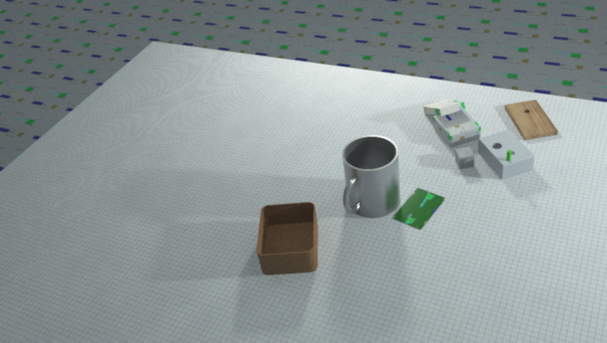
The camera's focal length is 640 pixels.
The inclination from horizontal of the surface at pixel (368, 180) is 90°.
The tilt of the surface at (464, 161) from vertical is 0°.
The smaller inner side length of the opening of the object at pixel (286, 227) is 8.6 cm.
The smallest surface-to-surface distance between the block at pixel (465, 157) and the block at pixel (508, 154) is 2.1 cm.
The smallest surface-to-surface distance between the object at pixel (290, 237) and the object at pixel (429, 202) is 12.5 cm.
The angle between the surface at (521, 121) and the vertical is 89°.
